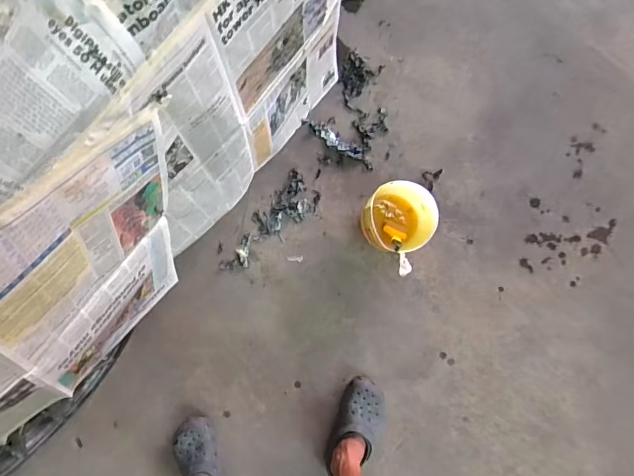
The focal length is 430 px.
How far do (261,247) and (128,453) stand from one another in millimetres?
655

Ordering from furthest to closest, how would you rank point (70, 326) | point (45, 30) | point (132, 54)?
point (70, 326)
point (132, 54)
point (45, 30)

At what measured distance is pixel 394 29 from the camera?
1205mm

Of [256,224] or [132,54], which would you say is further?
[256,224]

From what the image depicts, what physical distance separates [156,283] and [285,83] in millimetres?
486

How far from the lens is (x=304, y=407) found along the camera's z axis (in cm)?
115.2

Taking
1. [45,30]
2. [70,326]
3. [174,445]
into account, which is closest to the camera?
[45,30]

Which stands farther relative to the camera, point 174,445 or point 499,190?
point 499,190

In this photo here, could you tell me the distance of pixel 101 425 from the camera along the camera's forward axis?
43.80 inches

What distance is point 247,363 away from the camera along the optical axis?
1.14 meters

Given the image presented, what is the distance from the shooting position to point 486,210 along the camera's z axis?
1.19 meters

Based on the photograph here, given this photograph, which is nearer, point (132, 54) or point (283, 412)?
point (132, 54)

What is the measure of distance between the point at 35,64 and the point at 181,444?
39.29 inches

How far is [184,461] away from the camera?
1.07 metres

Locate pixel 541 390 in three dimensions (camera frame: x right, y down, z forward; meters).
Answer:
(0.602, 0.412, 1.189)

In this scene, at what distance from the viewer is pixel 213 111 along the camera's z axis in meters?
0.65

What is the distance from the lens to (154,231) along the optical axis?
2.447 ft

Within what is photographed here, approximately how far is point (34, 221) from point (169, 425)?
83.2cm

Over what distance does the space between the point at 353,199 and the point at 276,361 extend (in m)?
0.49

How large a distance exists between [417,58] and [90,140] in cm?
97.2

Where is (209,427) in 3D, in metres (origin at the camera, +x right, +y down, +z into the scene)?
(-0.283, 0.499, 1.111)

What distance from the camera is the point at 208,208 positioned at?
888 millimetres

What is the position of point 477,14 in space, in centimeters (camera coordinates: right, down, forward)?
(44.0, -61.2, 122.7)
